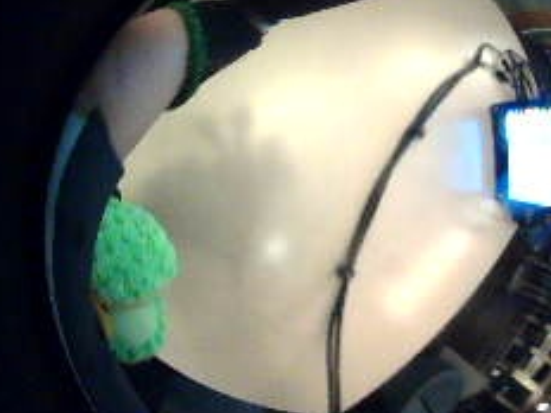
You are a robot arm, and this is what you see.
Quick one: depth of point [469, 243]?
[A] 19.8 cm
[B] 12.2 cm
[B]
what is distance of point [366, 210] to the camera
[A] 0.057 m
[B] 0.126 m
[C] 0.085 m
[B]
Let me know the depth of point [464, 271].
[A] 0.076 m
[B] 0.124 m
[B]
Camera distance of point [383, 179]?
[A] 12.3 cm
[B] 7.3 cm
[A]
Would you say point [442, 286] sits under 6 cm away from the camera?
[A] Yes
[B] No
[B]
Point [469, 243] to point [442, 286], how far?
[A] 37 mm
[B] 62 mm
[B]
